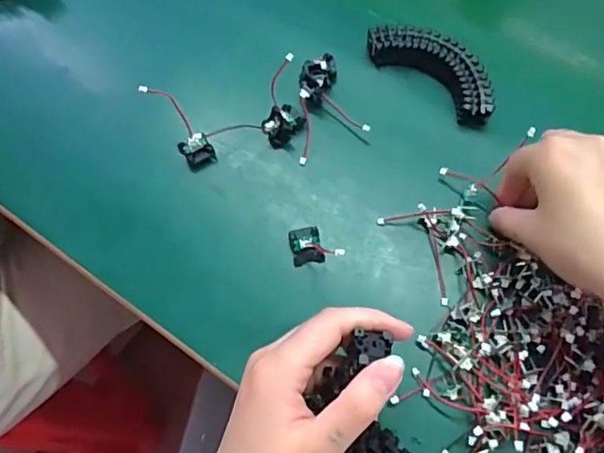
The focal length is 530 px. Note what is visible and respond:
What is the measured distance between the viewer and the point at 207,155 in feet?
1.272

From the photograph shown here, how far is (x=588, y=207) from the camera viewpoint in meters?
0.253

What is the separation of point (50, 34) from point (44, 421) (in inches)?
26.07

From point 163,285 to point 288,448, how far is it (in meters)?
0.159

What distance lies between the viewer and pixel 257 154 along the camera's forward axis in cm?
39.2

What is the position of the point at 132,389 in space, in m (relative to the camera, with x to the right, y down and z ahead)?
(-0.315, 0.304, 1.008)

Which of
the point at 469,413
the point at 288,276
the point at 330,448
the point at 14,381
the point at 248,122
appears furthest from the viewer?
the point at 14,381

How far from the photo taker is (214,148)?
39.0cm

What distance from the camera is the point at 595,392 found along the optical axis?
1.000 ft

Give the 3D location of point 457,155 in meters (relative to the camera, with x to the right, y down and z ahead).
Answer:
(0.115, -0.053, 0.386)

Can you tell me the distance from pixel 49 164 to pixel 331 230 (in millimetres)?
218

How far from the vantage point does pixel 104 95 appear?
0.426 meters

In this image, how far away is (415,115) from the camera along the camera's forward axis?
40.5 centimetres

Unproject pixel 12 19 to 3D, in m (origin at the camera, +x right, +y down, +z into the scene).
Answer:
(-0.242, -0.173, 0.457)

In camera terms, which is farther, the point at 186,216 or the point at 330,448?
the point at 186,216

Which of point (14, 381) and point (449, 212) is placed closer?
point (449, 212)

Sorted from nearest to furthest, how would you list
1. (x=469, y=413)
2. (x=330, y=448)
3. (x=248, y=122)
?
1. (x=330, y=448)
2. (x=469, y=413)
3. (x=248, y=122)

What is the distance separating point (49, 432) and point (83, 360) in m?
0.388

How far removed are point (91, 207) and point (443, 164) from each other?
25.9cm

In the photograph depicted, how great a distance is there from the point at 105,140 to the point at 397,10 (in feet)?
0.871

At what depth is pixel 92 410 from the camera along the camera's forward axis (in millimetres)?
945

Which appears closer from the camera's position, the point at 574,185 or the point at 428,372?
the point at 574,185

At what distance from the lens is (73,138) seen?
1.350 feet
